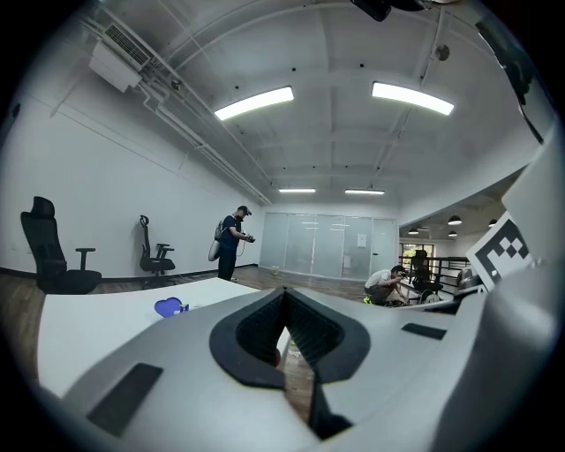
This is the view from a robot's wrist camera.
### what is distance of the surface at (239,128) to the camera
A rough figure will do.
approximately 2.8 meters

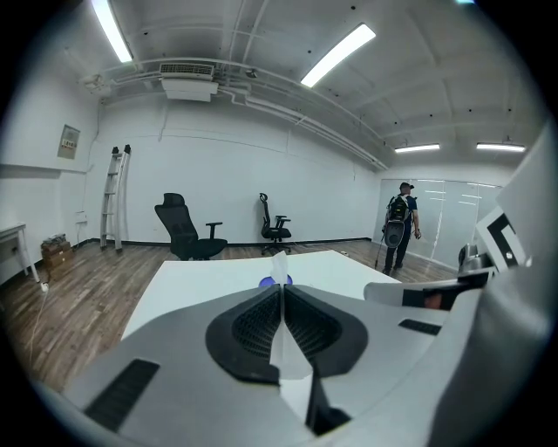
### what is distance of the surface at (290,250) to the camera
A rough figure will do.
approximately 2.6 meters

